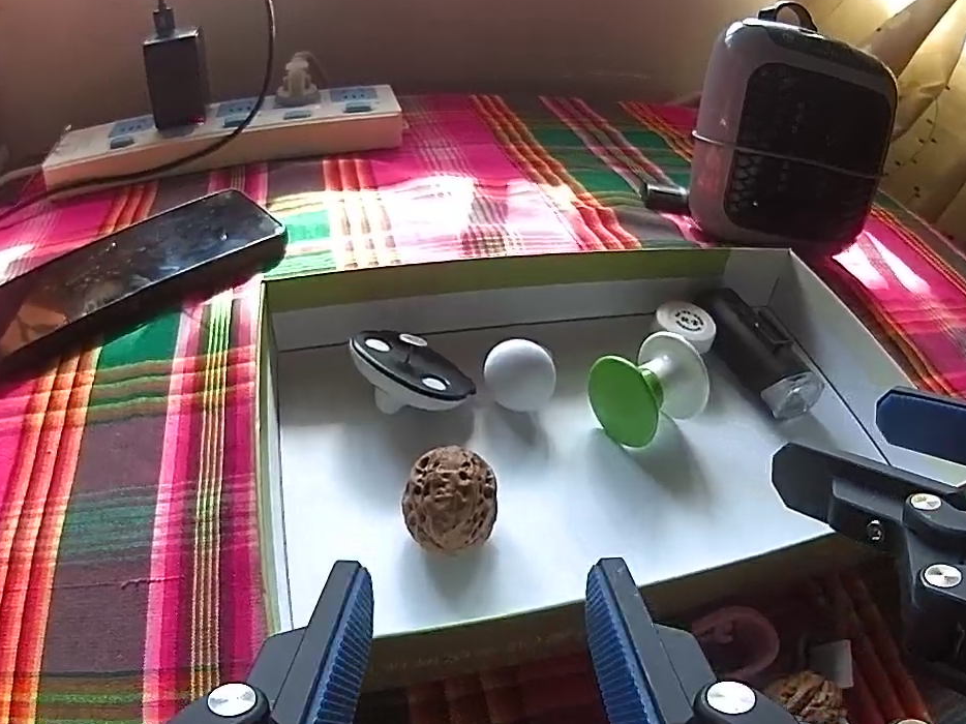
- In a depth visualization where nearer surfaces are drawn brighter, which would appear brighter, the small heater @ [795, 115] or the wrinkly brown walnut @ [451, 498]?
- The wrinkly brown walnut.
- After rotating the frame by 180°, which direction from the white ball @ [519, 371], right or left, would you look to find the small heater @ [795, 115]?
- Left.
- Which way in the image would the small heater @ [795, 115] need to slide to cover the white ball @ [519, 371], left or right?
- Left.
- If someone viewed this photo upside down, would the wrinkly brown walnut @ [451, 498] look lower than the white ball @ [519, 371] to them?
- No.
- Would the wrinkly brown walnut @ [451, 498] need a longer hook than the small heater @ [795, 115] to pull it in to the camera?
- No.
- If someone viewed this photo upside down, would the small heater @ [795, 115] look higher than the wrinkly brown walnut @ [451, 498] to them?
- No.
